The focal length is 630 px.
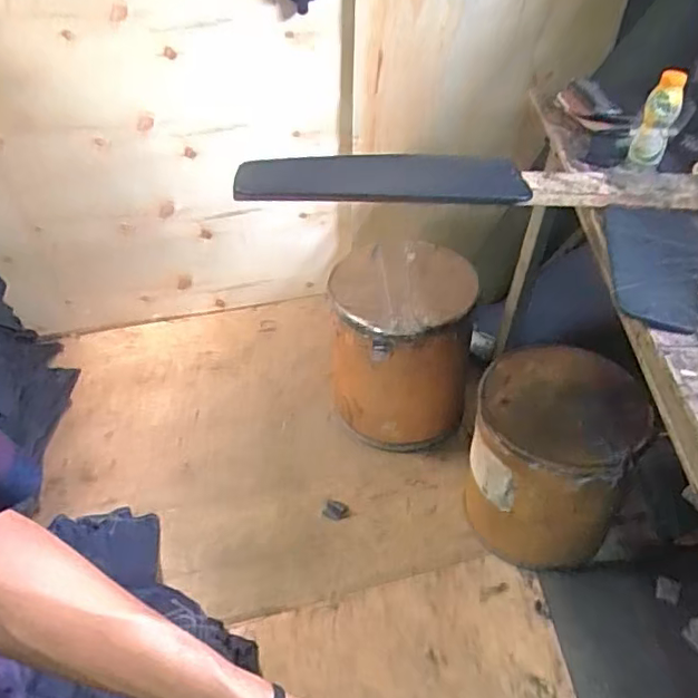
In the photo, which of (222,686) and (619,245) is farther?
(619,245)

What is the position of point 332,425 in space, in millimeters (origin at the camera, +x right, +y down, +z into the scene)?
(-49, 231, 1896)

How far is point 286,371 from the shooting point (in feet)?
6.73

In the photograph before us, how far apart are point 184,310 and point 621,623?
159.1 cm

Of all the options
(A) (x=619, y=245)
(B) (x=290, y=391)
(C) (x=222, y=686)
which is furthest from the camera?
(B) (x=290, y=391)

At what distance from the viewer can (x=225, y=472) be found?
1799 millimetres

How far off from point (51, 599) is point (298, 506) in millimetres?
1385

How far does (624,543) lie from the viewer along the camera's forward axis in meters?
1.59

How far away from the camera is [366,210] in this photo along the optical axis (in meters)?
2.04

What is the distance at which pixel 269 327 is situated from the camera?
216.0 cm

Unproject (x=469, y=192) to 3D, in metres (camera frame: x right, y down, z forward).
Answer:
(0.205, -0.265, 1.062)

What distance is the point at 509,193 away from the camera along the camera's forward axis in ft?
3.50

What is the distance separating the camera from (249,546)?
162.7 cm

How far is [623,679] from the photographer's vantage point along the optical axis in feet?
4.27

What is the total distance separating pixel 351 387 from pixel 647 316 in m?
1.11

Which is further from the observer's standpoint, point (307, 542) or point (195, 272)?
point (195, 272)

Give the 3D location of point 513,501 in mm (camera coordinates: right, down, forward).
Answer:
(372, 344, 1417)

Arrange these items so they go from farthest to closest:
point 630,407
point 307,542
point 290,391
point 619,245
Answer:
point 290,391 → point 307,542 → point 630,407 → point 619,245

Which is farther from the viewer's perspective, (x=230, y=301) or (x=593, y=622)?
(x=230, y=301)

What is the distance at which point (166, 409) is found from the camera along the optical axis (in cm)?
185.4

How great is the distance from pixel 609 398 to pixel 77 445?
55.35 inches

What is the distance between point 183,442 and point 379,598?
689 millimetres

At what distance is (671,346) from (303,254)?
1481 mm
